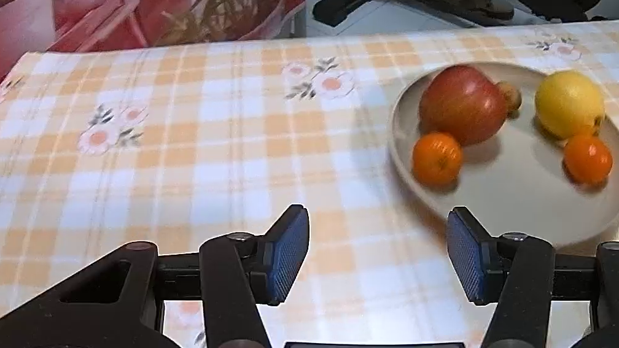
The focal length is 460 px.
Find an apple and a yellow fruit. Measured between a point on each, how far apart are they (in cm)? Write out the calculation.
Apple: pixel (462, 103), depth ≈ 32.3 cm
Yellow fruit: pixel (567, 97), depth ≈ 34.3 cm
Difference across the image ≈ 9.1 cm
Depth difference = 34.3 − 32.3 = 2.0 cm
Total distance = √(difference across the image² + depth difference²) = √(9.1² + 2.0²) = 9.3 cm
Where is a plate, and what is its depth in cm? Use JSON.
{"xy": [513, 180], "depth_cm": 33.6}
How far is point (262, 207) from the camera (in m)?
0.308
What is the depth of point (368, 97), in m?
0.407
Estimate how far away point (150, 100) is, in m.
0.380
